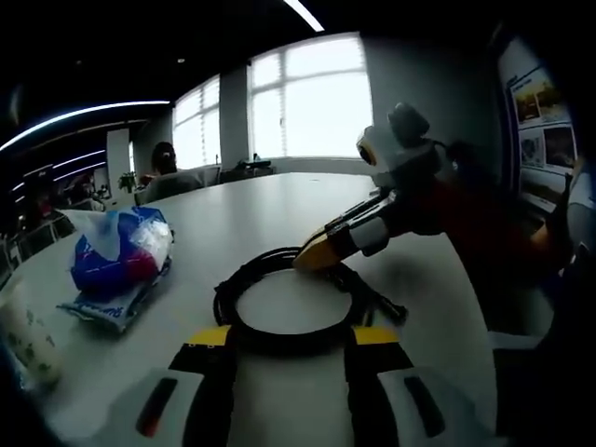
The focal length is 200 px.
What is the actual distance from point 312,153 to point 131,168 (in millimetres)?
5253

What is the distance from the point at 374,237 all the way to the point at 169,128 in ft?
17.60

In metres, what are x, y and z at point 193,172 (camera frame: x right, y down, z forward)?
(-0.741, -0.464, 1.248)

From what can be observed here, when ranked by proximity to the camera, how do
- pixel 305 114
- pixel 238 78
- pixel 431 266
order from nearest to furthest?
pixel 431 266
pixel 305 114
pixel 238 78

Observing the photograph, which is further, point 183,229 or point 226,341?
point 183,229

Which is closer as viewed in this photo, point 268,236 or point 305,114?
point 268,236

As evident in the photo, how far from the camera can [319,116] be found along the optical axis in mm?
2089

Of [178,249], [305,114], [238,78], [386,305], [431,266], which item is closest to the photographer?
[386,305]

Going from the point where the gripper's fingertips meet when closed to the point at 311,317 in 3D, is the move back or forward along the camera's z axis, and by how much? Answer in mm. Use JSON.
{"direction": "forward", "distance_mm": 24}

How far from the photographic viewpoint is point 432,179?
14.5 cm

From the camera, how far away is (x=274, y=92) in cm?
226.3

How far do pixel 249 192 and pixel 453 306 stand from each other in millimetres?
769

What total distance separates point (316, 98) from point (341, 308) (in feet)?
8.48

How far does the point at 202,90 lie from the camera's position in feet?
9.61

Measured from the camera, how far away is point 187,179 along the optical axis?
1.21 metres

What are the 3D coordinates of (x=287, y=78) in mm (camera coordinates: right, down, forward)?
(-104, -2183, 2082)

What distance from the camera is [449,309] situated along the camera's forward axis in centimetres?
12.9

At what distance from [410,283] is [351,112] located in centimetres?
231.3

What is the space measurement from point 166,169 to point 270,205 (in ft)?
3.85

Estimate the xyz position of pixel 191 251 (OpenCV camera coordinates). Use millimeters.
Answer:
(-156, 24, 269)

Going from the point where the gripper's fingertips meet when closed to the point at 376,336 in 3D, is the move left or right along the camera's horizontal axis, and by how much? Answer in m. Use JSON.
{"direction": "right", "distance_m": 0.045}

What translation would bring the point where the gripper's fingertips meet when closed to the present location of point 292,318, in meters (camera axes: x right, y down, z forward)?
(0.001, 0.015, 0.024)

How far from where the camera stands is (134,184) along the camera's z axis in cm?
258.1

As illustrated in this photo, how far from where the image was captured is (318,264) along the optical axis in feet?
0.59

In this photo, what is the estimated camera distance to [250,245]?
0.28m

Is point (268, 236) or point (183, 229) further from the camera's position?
point (183, 229)

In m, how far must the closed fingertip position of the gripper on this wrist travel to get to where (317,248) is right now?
0.07
